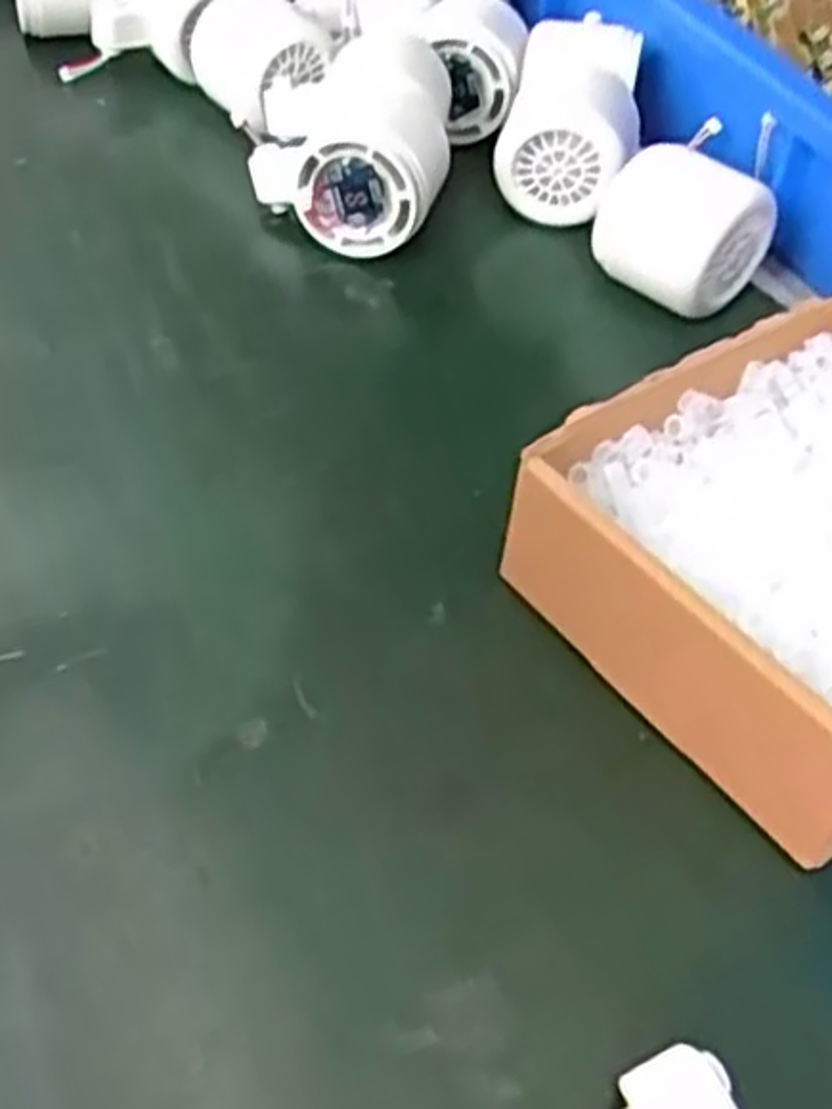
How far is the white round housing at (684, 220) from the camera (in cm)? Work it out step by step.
Opposite edges: (607, 186), (762, 264)
True size ≈ 7.2 cm
Apparent size = √((762 − 607)² + (264 − 186)²) = 174 px
Focal length ≈ 1190 px
Depth = focal length × true size ÷ apparent size = 1190 × 7.2 ÷ 174 = 49.2 cm
